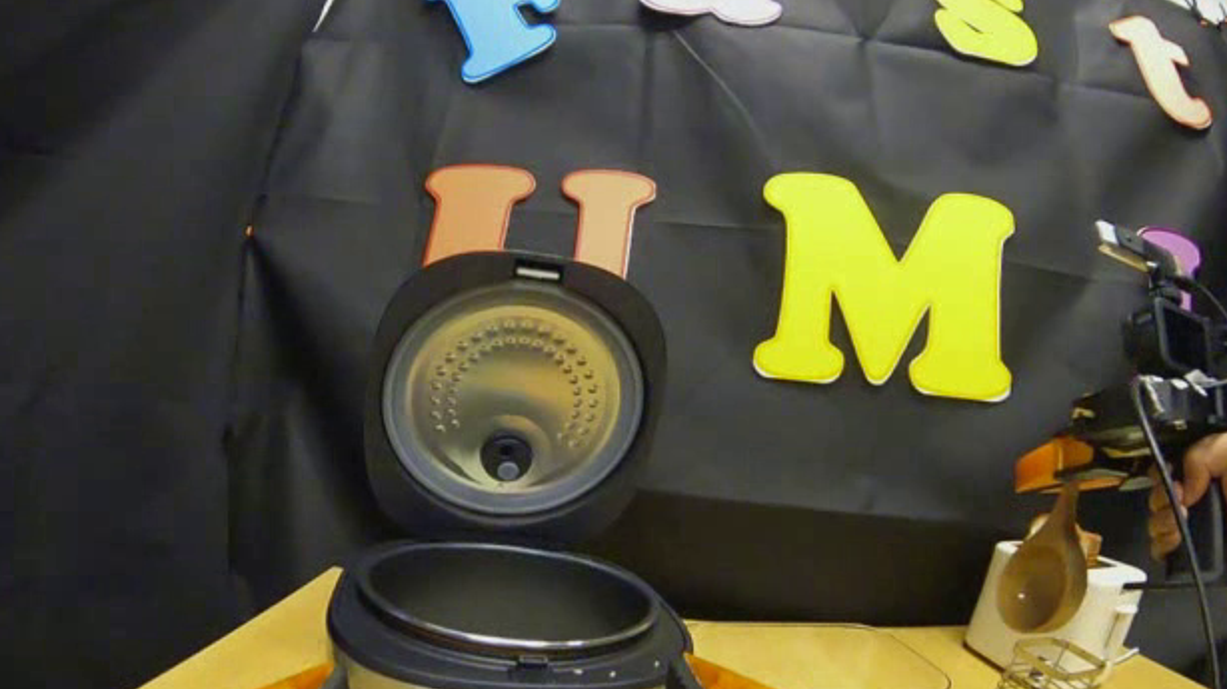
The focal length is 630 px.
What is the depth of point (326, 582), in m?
0.702
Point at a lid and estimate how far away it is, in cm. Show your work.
Position in the image: (520, 346)
Edges: (368, 387), (653, 404)
Span in pixels = √((653 − 368)² + (404 − 387)²) = 286 px
Actual span ≈ 19.5 cm
Distance from the camera = focal length × actual span ÷ span in pixels = 630 × 19.5 ÷ 286 = 43.0 cm
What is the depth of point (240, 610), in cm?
84.6
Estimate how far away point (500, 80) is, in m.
0.812
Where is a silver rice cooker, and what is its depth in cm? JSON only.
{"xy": [502, 642], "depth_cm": 27.8}
